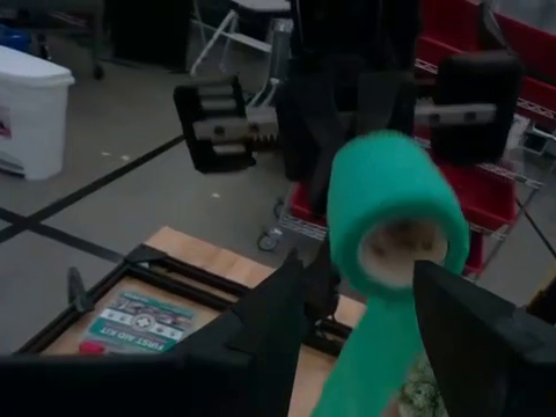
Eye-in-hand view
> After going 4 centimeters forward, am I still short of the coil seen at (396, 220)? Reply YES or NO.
NO
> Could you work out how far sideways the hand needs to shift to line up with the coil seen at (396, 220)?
Right: 1.3 centimeters
